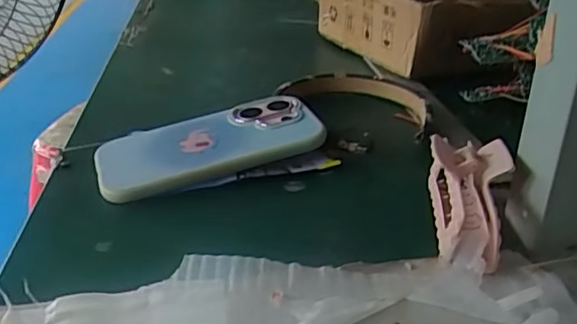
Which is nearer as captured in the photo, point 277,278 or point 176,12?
point 277,278

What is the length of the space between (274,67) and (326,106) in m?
0.199

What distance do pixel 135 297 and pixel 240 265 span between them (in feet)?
0.186

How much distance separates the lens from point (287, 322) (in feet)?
0.930

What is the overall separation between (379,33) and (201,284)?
41.2cm

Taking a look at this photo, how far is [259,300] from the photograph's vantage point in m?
0.297

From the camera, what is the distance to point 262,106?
0.467 meters

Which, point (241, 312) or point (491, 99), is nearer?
point (241, 312)

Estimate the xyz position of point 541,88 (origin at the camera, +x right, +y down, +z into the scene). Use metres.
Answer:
(0.139, -0.040, 0.321)

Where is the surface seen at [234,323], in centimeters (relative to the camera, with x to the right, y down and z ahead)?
(-2.6, 7.9, 28.4)

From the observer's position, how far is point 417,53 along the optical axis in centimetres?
59.8

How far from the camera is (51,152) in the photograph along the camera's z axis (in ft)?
3.576

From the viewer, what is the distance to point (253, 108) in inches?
18.47

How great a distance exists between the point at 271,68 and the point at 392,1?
0.184 m

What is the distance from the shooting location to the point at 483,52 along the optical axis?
0.523 metres

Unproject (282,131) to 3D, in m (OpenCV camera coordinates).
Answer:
(-0.005, -0.023, 0.442)

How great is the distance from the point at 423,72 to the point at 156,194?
333 millimetres

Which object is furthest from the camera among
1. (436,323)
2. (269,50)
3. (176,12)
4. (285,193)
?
(176,12)

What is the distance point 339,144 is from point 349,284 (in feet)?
0.520

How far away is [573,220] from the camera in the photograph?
326mm

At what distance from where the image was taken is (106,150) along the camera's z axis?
1.483 feet

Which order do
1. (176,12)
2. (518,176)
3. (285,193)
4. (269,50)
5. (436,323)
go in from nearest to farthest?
(436,323), (518,176), (285,193), (269,50), (176,12)

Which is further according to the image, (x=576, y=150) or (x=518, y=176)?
(x=518, y=176)
